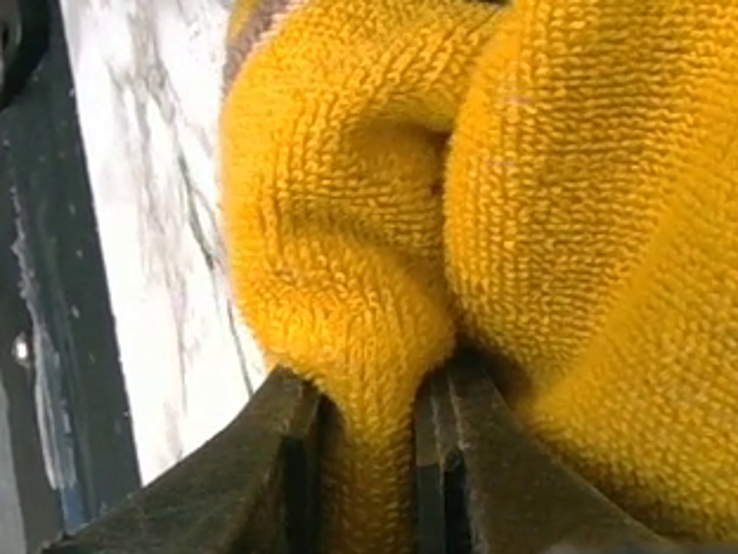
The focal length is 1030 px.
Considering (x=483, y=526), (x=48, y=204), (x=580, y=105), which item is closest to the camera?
(x=483, y=526)

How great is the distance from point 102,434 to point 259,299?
0.656 ft

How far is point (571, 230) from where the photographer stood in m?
0.113

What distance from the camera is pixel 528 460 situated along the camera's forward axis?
0.313ft

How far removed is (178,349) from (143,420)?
0.117ft

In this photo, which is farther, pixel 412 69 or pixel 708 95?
pixel 412 69

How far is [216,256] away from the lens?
23.4 cm

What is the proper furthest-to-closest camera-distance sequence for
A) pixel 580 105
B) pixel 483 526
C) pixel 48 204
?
pixel 48 204 → pixel 580 105 → pixel 483 526

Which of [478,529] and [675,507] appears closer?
[478,529]

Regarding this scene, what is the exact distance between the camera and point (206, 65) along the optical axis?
0.232m

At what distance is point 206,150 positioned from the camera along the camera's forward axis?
9.25 inches

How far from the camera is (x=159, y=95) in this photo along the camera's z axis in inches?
10.11

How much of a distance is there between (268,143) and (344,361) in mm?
28

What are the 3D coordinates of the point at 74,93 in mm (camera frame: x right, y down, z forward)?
(-90, -57, 319)

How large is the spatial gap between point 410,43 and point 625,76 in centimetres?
2.9

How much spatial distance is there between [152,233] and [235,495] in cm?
18.6

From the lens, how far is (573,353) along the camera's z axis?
11.9 cm

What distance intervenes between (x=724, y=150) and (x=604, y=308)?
24mm

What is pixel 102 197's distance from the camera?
0.296 meters

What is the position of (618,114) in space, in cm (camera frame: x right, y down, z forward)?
(2.6, -1.7, 10.4)

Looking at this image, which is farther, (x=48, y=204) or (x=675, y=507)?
(x=48, y=204)

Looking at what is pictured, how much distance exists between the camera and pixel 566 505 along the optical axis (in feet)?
0.277

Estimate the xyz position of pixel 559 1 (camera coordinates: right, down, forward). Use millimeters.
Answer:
(19, -28, 101)
